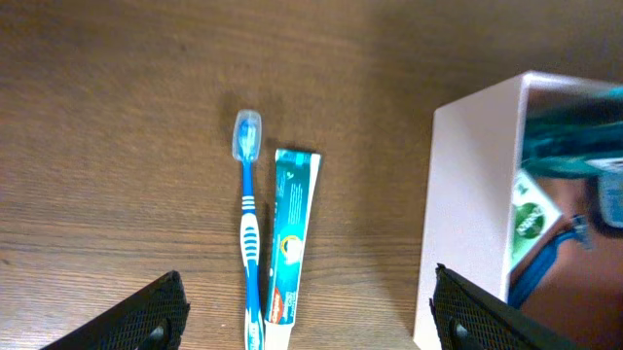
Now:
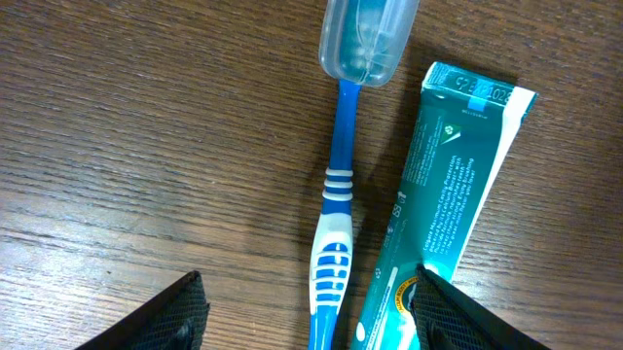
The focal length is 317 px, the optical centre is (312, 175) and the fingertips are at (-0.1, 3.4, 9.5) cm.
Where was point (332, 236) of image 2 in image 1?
[248, 224]
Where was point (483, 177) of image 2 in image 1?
[306, 191]
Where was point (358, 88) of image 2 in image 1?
[250, 163]
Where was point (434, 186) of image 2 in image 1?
[285, 196]
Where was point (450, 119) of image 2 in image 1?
[288, 170]
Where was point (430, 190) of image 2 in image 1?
[284, 198]
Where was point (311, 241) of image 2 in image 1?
[238, 228]
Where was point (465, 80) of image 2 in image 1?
[292, 154]
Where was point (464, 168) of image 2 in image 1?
[297, 188]
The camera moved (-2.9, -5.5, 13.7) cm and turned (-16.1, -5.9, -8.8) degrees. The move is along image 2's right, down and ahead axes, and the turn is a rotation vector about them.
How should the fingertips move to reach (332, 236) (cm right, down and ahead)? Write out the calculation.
Match in image 1: (248, 224)
Lens distortion: small
With the camera's turn undone = (248, 224) rotated by (16.1, 5.9, 8.8) degrees = (282, 127)
Disparity in y = 127 - 236 = -109 px
Pixels from centre = 127 - 175 = -48 px
Depth = (focal length * move down - pixels from centre * move ahead) / disparity = (317 * (-5.5) - (-48) * 13.7) / (-109) = (-1743.5 - (-657.6)) / (-109) = -1085.9 / (-109) = 10.0 cm
Right of the camera = (x - centre x) * depth / focal length = (332 - 312) * 10.0 / 317 = 0.6 cm
Down from the camera = (y - centre y) * depth / focal length = (236 - 175) * 10.0 / 317 = 1.9 cm
From the fingertips = (right, down, depth) - fingertips = (0.6, 1.9, 10.0) - (-0.1, 3.4, 9.5) = (0.7, -1.5, 0.5) cm
Between the fingers? maybe
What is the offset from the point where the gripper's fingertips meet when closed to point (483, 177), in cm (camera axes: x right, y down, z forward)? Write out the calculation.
Match in image 1: (306, 191)
Lens distortion: small
With the camera's turn undone = (306, 191) rotated by (16.1, 5.9, 8.8) degrees = (344, 102)
Disparity in x = 344 - 483 = -139 px
Pixels from centre = 344 - 312 = 32 px
Depth = (focal length * move right - pixels from centre * move ahead) / disparity = (317 * (-2.9) - 32 * 13.7) / (-139) = (-919.3 - 438.4) / (-139) = -1357.7 / (-139) = 9.8 cm
Right of the camera = (x - centre x) * depth / focal length = (483 - 312) * 9.8 / 317 = 5.3 cm
Down from the camera = (y - centre y) * depth / focal length = (177 - 175) * 9.8 / 317 = 0.1 cm
From the fingertips = (right, down, depth) - fingertips = (5.3, 0.1, 9.8) - (-0.1, 3.4, 9.5) = (5.4, -3.3, 0.3) cm
Between the fingers? no
